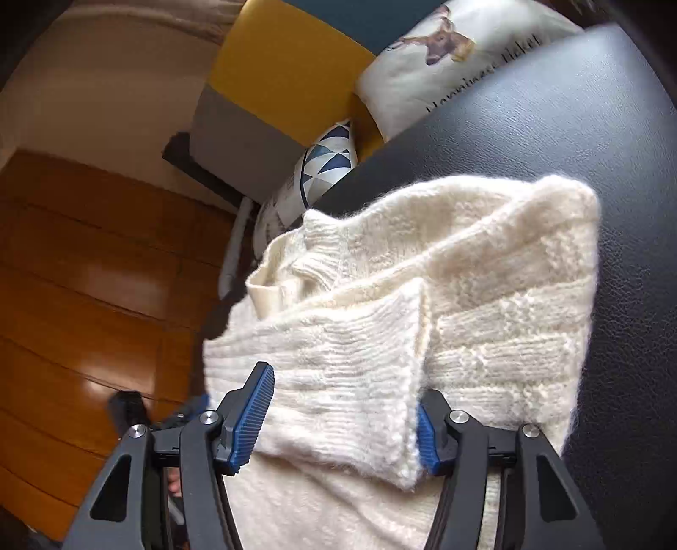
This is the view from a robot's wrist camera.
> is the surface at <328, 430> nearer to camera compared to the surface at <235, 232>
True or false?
true
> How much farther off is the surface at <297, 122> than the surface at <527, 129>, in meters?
~0.571 metres
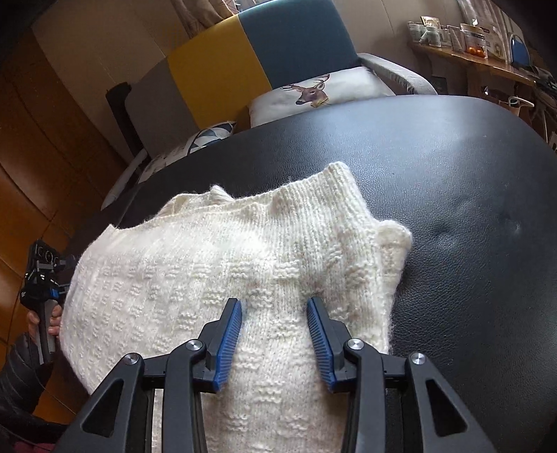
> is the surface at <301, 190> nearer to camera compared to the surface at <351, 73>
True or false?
true
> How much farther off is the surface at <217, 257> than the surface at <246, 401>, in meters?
~0.079 metres
